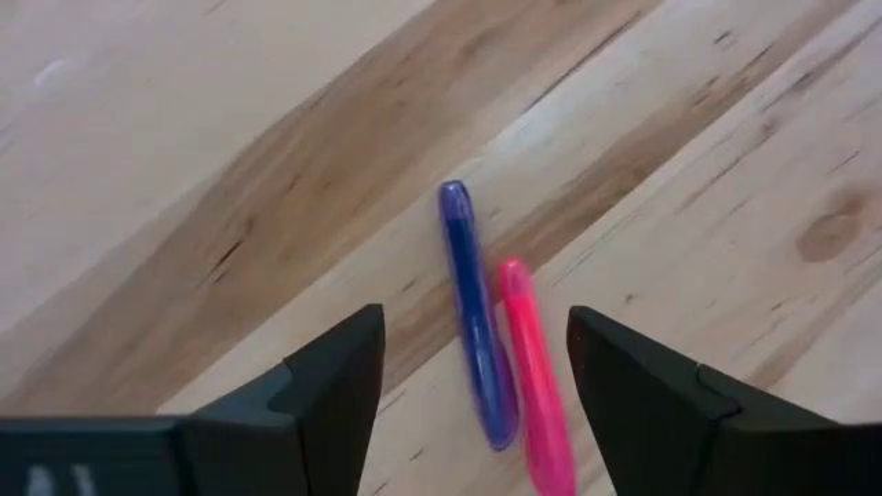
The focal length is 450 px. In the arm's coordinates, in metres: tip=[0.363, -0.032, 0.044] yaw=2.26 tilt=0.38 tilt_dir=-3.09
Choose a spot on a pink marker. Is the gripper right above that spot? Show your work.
Pink marker: pixel (549, 449)
Spot straight below the gripper: (449, 305)
Gap right in the image: about 0.034 m
Gap up in the image: about -0.050 m
Image right, in the arm's axes = (cos(yaw), sin(yaw)) = (cos(2.26), sin(2.26)) = (-0.636, 0.772)
Image up, in the arm's axes = (-sin(yaw), cos(yaw)) = (-0.772, -0.636)
Move = gap right * image right + gap up * image up = 0.034 * (-0.636, 0.772) + (-0.050) * (-0.772, -0.636) = (0.017, 0.058) m
Target = tip + move = (0.363, -0.032) + (0.017, 0.058) = (0.380, 0.026) m
Length of the move = sqrt(0.017^2 + 0.058^2) = 0.060 m
Lined up (within 0.02 m)? 0.060 >= 0.02, so no
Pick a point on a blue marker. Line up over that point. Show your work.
Blue marker: pixel (485, 352)
Spot straight below the gripper: (449, 305)
Gap right in the image: about 0.011 m
Gap up in the image: about -0.015 m
Image right, in the arm's axes = (cos(yaw), sin(yaw)) = (cos(2.26), sin(2.26)) = (-0.636, 0.772)
Image up, in the arm's axes = (-sin(yaw), cos(yaw)) = (-0.772, -0.636)
Move = gap right * image right + gap up * image up = 0.011 * (-0.636, 0.772) + (-0.015) * (-0.772, -0.636) = (0.005, 0.018) m
Target = tip + move = (0.363, -0.032) + (0.005, 0.018) = (0.368, -0.014) m
Length of the move = sqrt(0.005^2 + 0.018^2) = 0.019 m
Lined up to begin with (within 0.02 m)? 0.019 < 0.02, so yes
